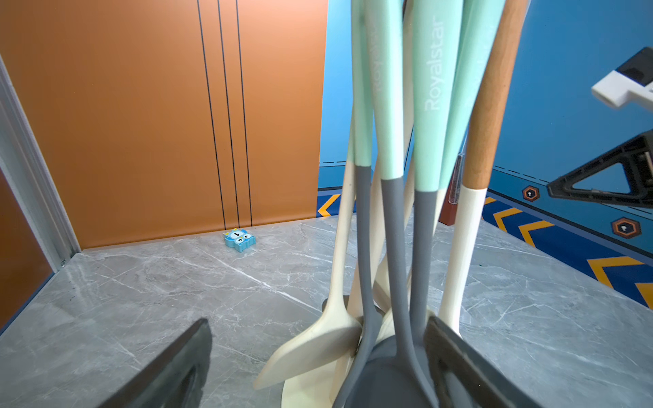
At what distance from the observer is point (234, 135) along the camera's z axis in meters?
0.560

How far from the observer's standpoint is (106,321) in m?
0.354

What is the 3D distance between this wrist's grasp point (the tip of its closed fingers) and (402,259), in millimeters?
60

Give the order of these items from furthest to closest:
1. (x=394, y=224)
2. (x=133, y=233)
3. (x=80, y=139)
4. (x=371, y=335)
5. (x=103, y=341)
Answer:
(x=133, y=233) → (x=80, y=139) → (x=103, y=341) → (x=371, y=335) → (x=394, y=224)

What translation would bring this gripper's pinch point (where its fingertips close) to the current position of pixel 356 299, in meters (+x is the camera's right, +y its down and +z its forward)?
(0.029, 0.022, 0.084)

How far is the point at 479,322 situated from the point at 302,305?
0.311 meters

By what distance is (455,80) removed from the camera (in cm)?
11.4

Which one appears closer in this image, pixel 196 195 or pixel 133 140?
pixel 133 140

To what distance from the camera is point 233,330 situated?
35.7 cm

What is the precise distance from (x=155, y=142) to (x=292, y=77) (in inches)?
13.49

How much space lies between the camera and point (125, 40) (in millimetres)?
427

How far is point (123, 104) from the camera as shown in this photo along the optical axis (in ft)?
1.512

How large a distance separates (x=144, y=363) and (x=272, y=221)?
0.417 metres

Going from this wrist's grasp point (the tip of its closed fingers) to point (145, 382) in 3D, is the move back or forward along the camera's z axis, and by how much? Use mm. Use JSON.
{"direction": "back", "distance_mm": 30}

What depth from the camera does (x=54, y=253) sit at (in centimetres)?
47.8

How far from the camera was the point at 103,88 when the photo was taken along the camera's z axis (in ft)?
1.448

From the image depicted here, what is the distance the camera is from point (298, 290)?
17.10 inches

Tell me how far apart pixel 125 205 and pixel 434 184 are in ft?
2.156

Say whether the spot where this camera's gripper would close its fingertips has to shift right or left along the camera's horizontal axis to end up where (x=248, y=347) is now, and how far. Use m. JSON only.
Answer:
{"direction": "left", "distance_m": 0.104}

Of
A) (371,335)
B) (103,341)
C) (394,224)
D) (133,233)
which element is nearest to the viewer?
(394,224)

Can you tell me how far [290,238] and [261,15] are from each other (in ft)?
1.555

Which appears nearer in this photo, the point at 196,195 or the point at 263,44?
the point at 263,44

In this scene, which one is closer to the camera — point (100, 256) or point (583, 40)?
point (100, 256)

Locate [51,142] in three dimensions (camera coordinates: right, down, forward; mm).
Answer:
(-523, -106, 444)

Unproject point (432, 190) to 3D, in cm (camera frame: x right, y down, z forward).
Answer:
(6.0, -0.5, 12.2)

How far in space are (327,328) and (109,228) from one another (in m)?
0.622

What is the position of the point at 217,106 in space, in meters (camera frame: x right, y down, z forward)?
(-0.234, -0.202, 0.524)
